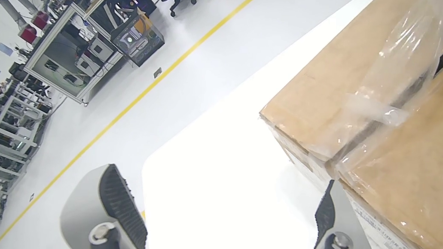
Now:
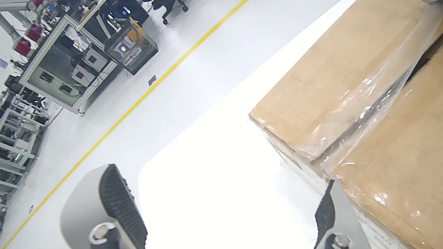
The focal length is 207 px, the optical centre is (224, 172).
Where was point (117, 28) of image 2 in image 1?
[124, 19]
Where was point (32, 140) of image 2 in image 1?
[35, 129]
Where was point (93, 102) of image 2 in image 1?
[98, 92]
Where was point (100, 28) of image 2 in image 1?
[107, 17]
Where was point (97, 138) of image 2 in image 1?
[100, 129]
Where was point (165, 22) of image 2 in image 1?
[172, 15]
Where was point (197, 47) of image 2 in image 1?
[204, 41]
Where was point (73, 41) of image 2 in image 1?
[79, 30]
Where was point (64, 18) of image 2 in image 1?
[71, 6]
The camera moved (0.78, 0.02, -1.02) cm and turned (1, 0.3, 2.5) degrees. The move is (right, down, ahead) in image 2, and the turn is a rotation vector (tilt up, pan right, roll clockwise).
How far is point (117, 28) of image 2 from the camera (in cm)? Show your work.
Match in image 1: (124, 19)
Lens distortion: too large to triangulate
Depth: about 253.4 cm
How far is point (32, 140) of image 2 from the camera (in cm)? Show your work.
Match in image 1: (35, 129)
Lens distortion: too large to triangulate
Depth: about 395.4 cm
